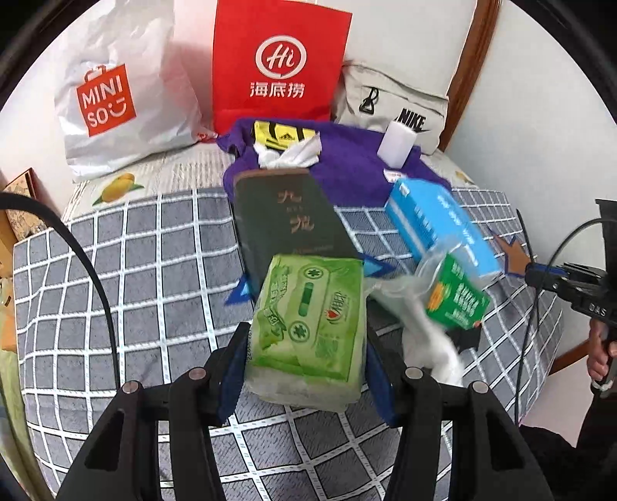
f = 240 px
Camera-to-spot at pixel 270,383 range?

Around 96mm.

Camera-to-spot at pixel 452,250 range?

Around 162mm.

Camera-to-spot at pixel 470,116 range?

Around 525mm.

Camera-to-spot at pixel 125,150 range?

Around 251mm.

